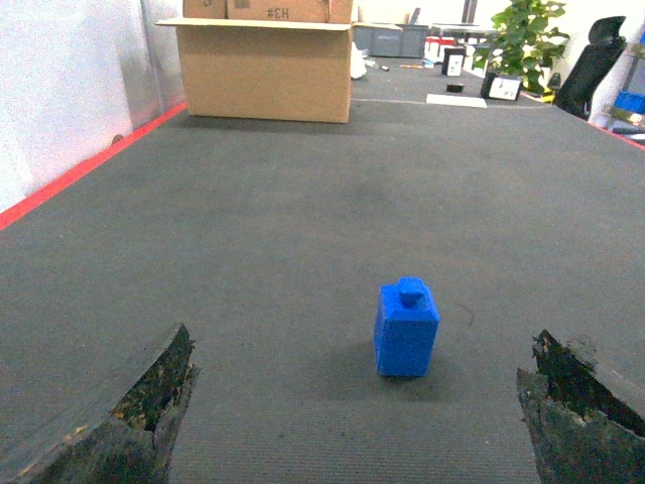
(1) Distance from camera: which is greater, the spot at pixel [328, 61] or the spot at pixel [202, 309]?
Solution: The spot at pixel [328, 61]
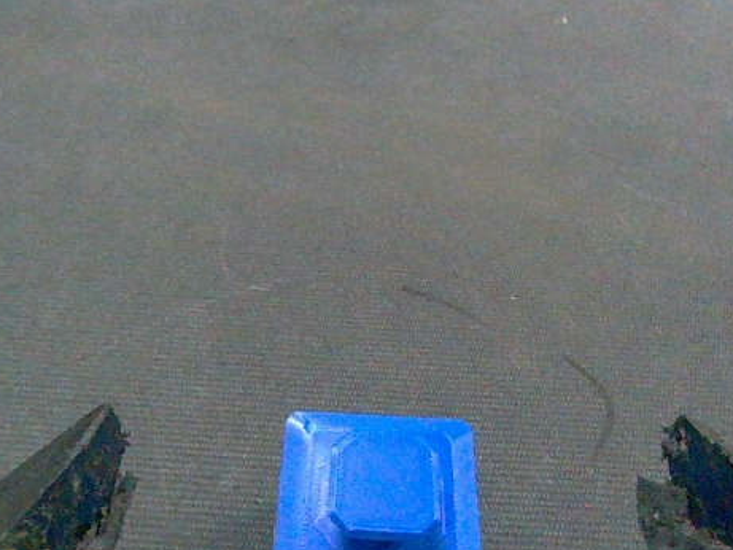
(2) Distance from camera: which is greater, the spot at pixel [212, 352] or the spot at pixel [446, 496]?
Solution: The spot at pixel [212, 352]
